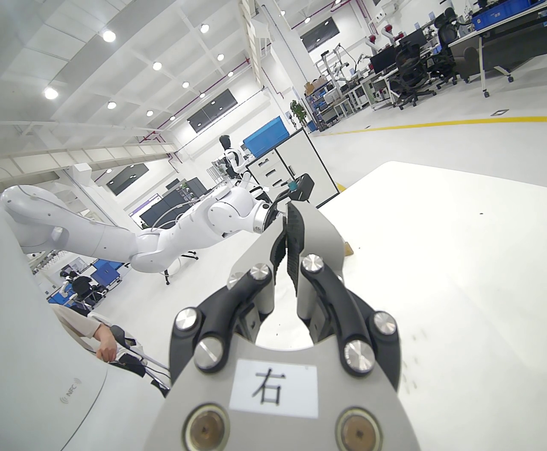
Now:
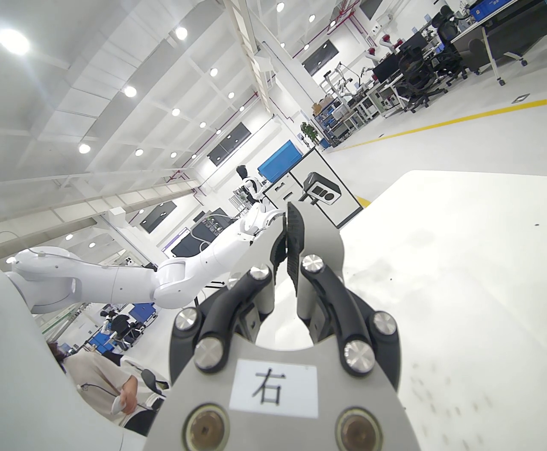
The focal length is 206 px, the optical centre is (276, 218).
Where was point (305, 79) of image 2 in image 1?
[301, 54]
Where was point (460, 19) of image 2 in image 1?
[461, 25]
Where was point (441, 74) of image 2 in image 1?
[434, 75]
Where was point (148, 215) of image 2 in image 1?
[117, 176]
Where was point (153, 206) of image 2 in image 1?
[123, 166]
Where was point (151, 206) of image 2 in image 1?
[121, 166]
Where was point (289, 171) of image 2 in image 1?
[274, 148]
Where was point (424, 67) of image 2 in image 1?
[419, 65]
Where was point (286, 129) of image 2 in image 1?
[274, 104]
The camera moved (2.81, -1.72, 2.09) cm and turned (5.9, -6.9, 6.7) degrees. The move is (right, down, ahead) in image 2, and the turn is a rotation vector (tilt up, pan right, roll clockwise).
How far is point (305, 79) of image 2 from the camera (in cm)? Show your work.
In image 1: (301, 54)
Lens distortion: too large to triangulate
Depth by eye: about 463.8 cm
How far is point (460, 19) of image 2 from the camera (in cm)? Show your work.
In image 1: (461, 25)
Lens distortion: too large to triangulate
Depth by eye: about 239.9 cm
